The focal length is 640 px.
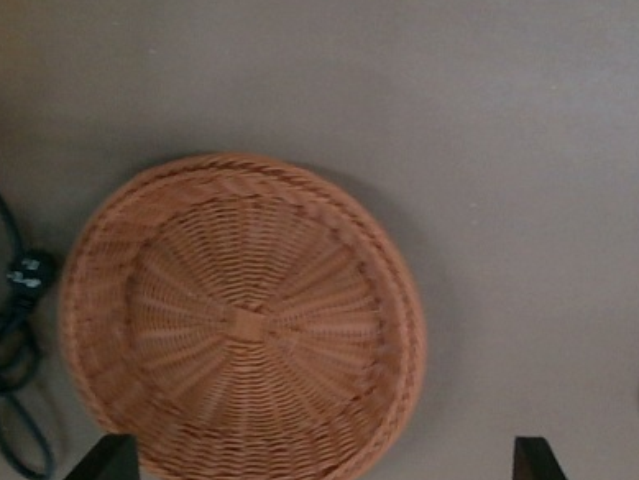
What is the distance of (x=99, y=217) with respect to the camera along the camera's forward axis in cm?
50.0

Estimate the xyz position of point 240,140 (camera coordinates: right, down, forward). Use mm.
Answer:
(-63, -81, 527)

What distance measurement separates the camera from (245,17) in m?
0.51

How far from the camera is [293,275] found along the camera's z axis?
0.53 metres

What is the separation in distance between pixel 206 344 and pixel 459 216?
240 mm

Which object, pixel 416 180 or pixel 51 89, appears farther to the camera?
pixel 51 89

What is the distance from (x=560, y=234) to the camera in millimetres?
499

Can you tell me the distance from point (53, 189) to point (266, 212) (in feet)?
0.63

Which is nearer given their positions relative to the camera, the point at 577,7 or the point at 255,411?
the point at 577,7

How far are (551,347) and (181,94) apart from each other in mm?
371

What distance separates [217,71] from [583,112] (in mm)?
291

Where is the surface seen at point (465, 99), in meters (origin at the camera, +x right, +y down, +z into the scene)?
(0.115, -0.110, 0.489)

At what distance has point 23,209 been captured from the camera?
0.57 meters

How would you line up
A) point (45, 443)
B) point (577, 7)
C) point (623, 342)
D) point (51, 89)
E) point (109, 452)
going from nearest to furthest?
point (109, 452) → point (577, 7) → point (623, 342) → point (51, 89) → point (45, 443)

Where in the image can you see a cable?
[4, 326]

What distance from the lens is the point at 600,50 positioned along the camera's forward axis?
0.46 meters

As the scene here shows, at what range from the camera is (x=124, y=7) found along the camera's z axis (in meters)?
0.52

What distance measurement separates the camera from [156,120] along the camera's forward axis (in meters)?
0.54
